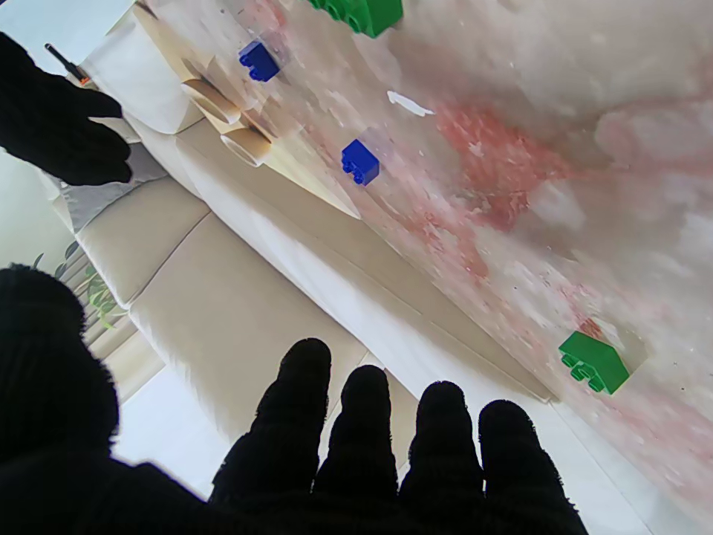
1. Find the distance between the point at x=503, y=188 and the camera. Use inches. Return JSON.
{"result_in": 9.6}
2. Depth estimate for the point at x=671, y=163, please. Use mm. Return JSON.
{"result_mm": 145}
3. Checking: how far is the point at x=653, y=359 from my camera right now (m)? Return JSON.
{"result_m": 0.253}
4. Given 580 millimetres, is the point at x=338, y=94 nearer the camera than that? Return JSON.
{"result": true}
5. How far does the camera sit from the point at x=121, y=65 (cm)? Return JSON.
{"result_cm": 95.5}
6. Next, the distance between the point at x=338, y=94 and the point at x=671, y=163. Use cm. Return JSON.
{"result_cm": 24.4}
